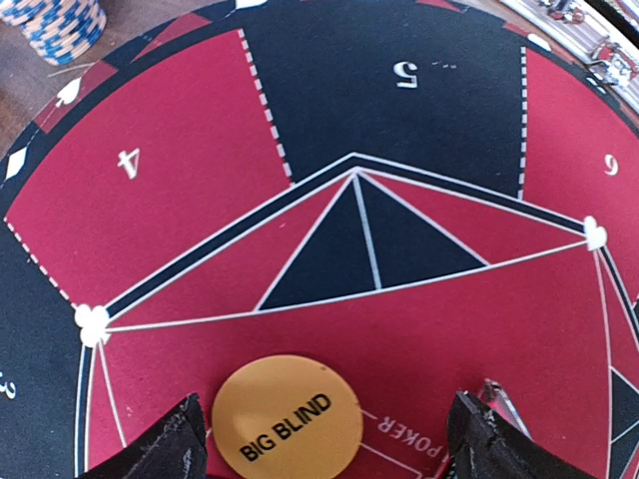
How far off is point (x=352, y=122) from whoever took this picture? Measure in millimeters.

approximately 119 millimeters

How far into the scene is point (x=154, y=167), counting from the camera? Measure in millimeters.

approximately 112 millimeters

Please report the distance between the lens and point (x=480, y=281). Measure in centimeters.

approximately 11.2 centimeters

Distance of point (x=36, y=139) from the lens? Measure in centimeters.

approximately 11.1 centimeters

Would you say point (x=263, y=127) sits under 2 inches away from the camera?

no

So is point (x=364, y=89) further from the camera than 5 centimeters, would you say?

yes

